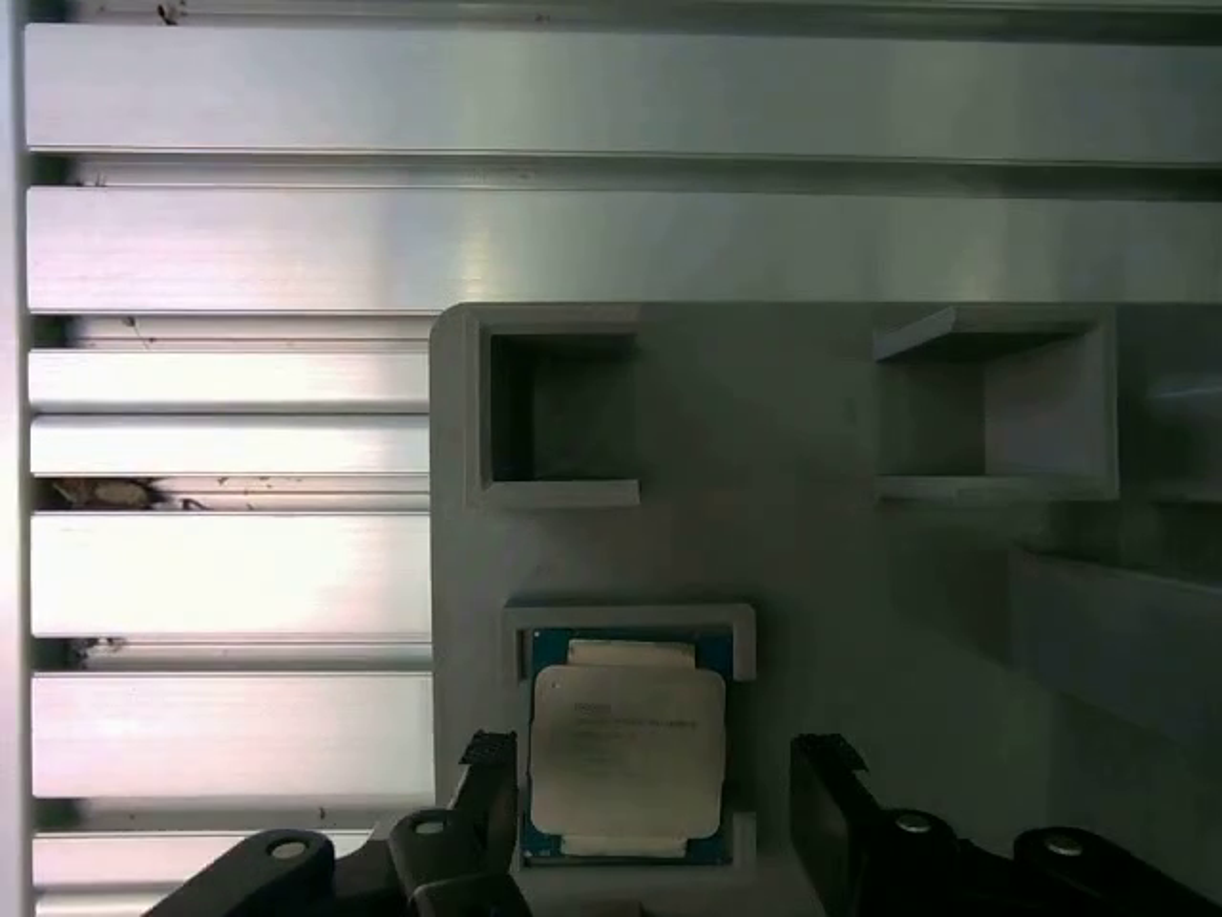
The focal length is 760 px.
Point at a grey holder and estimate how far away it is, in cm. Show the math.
Location: (995, 392)
Opposite edges: (878, 406), (1115, 401)
Apparent span = sqrt((1115 - 878)**2 + (406 - 401)**2) = 237 px
Real span ~ 5.1 cm
Depth = focal length * real span / apparent span = 760 * 5.1 / 237 = 16.4 cm
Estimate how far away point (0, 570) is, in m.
0.185
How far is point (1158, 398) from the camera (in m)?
0.183
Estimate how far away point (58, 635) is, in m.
0.185
